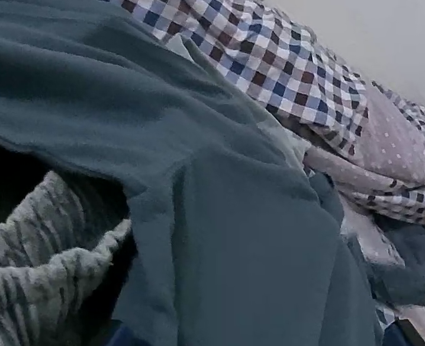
1. How much distance separates the camera from the teal garment at column 237, row 265, in millimetres?
180 mm.
2. Give me the depth of the point at column 416, row 128. Answer in millimetres.
906 mm.
3. Give the depth of the point at column 278, row 98 relative to the camera. Answer in millimetres.
707 mm.
4. Does the camera see the point at column 315, row 270 from a shorter distance than the point at column 167, row 243?
No.
5. In this photo, does the point at column 61, row 28 lie less than 430 mm from the point the shot was taken from?
Yes.
6. Which lies at a shorter distance from the camera: the point at column 285, row 199 or the point at column 72, row 329?
The point at column 72, row 329.
